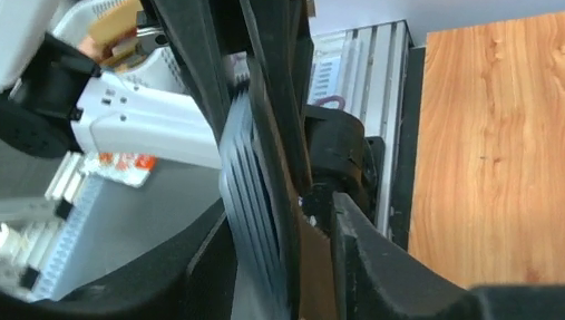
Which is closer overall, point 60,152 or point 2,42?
point 2,42

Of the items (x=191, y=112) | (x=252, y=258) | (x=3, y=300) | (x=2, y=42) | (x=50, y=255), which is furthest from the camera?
(x=50, y=255)

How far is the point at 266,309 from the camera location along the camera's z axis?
0.418ft

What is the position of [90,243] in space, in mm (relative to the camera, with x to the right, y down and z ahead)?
(-272, 118, 701)

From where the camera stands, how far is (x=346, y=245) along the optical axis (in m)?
0.099

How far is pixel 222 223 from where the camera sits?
0.115 meters

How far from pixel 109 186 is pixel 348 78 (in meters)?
0.401

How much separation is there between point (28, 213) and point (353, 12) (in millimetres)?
596

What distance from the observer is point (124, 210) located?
0.710m

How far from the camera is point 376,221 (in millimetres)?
514

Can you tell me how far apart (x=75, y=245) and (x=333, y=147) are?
46.8 centimetres

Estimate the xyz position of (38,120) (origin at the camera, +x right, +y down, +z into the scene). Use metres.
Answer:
(-0.202, -0.033, 0.405)

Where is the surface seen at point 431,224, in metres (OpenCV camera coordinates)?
(0.155, 0.067, 0.491)

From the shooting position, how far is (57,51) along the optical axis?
1.419ft

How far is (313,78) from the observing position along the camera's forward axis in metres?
0.694

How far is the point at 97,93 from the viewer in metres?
0.429

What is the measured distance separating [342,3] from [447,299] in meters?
0.662

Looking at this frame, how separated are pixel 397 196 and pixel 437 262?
0.311ft

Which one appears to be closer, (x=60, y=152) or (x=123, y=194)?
(x=60, y=152)

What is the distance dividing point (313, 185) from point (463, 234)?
0.550ft

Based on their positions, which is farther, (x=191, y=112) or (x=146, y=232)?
(x=146, y=232)

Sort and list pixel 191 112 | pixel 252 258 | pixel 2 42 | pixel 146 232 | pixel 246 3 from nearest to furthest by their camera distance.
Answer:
pixel 252 258 → pixel 246 3 → pixel 2 42 → pixel 191 112 → pixel 146 232

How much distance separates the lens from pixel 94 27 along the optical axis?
34.12 inches
